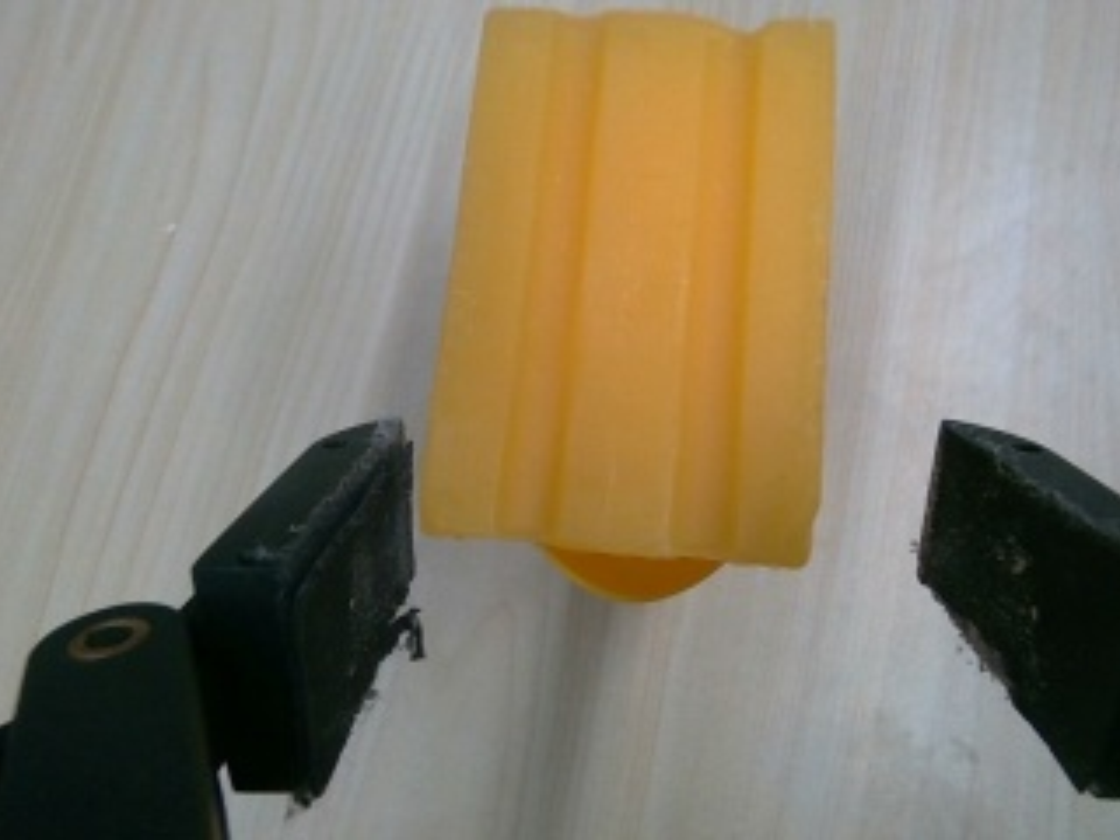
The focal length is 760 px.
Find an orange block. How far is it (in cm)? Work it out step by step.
Position in the image: (631, 278)
Edge pixels: (450, 294), (827, 318)
Span in pixels = √((827 - 450)² + (318 - 294)²) = 378 px
Real span ≈ 6.7 cm
Depth = focal length × real span / span in pixels = 760 × 6.7 / 378 = 13.5 cm
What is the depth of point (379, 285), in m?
0.233
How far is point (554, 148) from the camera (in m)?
0.143
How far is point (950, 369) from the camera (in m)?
0.218
